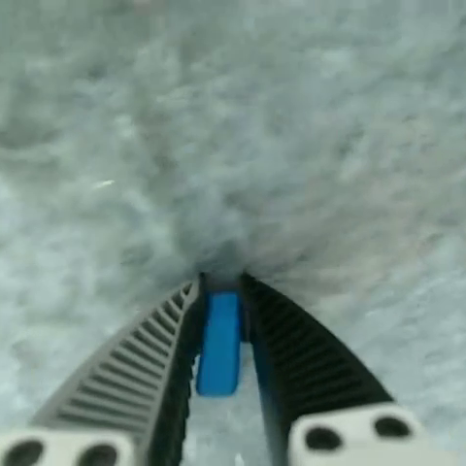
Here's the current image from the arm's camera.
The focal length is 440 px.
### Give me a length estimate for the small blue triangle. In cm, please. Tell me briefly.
Estimated 2.5 cm.

